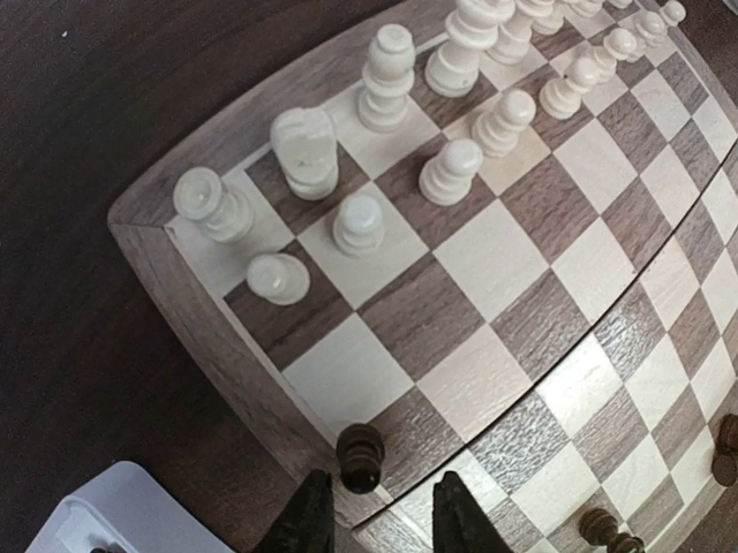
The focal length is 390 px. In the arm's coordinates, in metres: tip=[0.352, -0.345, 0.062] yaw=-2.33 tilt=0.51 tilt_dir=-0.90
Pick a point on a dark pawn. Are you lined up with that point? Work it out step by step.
Dark pawn: at (360, 448)
Where the gripper would land: (383, 488)
Offset right in the picture ≈ -0.006 m
Offset up in the picture ≈ 0.008 m
Picture right, in the arm's axes = (cos(yaw), sin(yaw)) = (cos(-2.33), sin(-2.33)) = (-0.688, -0.725)
Picture up, in the arm's axes = (-sin(yaw), cos(yaw)) = (0.725, -0.688)
Move = offset right * picture right + offset up * picture up = -0.006 * (-0.688, -0.725) + 0.008 * (0.725, -0.688) = (0.010, -0.001) m
Goal = tip + move = (0.352, -0.345) + (0.010, -0.001) = (0.362, -0.346) m
Length of the move = sqrt(0.010^2 + (-0.001)^2) = 0.010 m
Lined up (within 0.02 m)? 0.010 < 0.02, so yes
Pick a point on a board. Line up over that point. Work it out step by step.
Board: at (431, 339)
Where the gripper would land: (383, 488)
Offset right in the picture ≈ 0.017 m
Offset up in the picture ≈ 0.039 m
Picture right, in the arm's axes = (cos(yaw), sin(yaw)) = (cos(-2.33), sin(-2.33)) = (-0.688, -0.725)
Picture up, in the arm's axes = (-sin(yaw), cos(yaw)) = (0.725, -0.688)
Move = offset right * picture right + offset up * picture up = 0.017 * (-0.688, -0.725) + 0.039 * (0.725, -0.688) = (0.017, -0.039) m
Goal = tip + move = (0.352, -0.345) + (0.017, -0.039) = (0.369, -0.384) m
Length of the move = sqrt(0.017^2 + (-0.039)^2) = 0.043 m
Already lined up (within 0.02 m)? 0.043 >= 0.02, so no
